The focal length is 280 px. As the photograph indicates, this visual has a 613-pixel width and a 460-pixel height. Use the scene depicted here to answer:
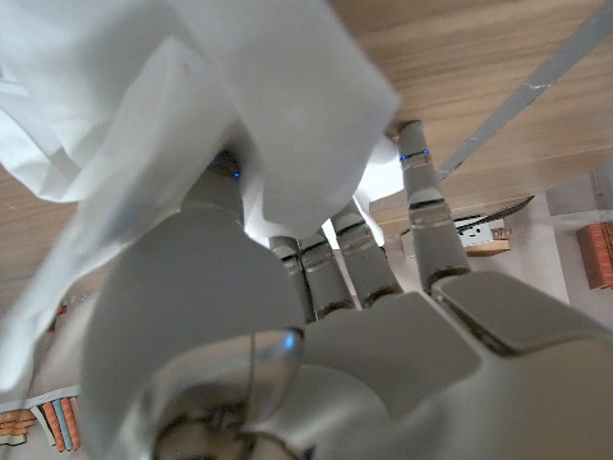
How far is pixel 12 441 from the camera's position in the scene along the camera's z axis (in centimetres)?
58.6

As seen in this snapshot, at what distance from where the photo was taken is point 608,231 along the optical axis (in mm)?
527

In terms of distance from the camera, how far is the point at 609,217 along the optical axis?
20.98 inches

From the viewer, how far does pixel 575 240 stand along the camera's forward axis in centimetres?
53.4

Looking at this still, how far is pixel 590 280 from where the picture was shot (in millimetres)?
518

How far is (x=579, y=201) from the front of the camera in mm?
542

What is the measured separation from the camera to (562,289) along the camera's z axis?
53.3 centimetres
